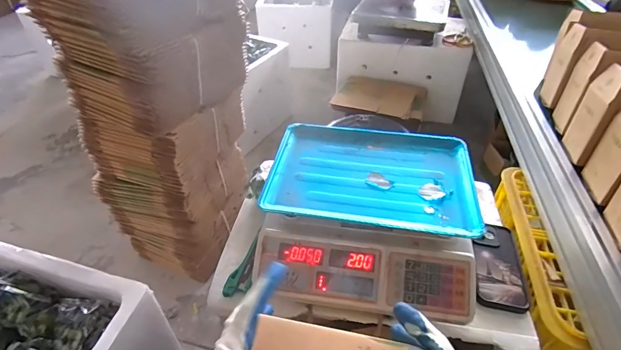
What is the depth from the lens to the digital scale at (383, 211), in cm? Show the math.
Opposite edges: (262, 226), (485, 225)
True size across the line of sight ≈ 39.0 cm
Apparent size = √((485 - 262)² + (226 - 225)²) = 223 px
Focal length ≈ 360 px
Depth = focal length × true size / apparent size = 360 × 39.0 / 223 = 63.0 cm
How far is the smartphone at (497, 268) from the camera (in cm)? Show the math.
Opposite edges: (497, 225), (503, 310)
True size across the line of sight ≈ 14.4 cm
Apparent size = √((503 - 497)² + (310 - 225)²) = 85 px
Depth = focal length × true size / apparent size = 360 × 14.4 / 85 = 61.0 cm
